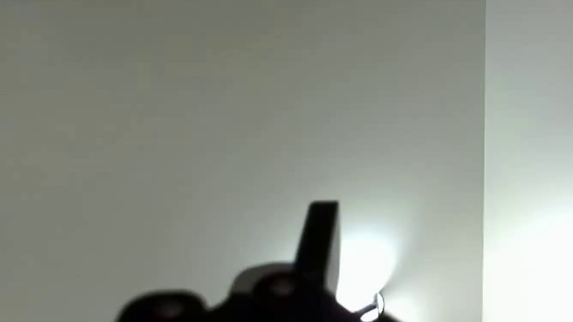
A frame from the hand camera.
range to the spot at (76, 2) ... 3.8 ft.
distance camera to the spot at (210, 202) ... 4.6 ft.
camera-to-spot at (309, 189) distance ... 4.9 ft.
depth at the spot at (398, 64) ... 4.8 ft.
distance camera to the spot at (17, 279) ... 4.2 ft.
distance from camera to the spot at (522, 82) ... 4.9 ft.
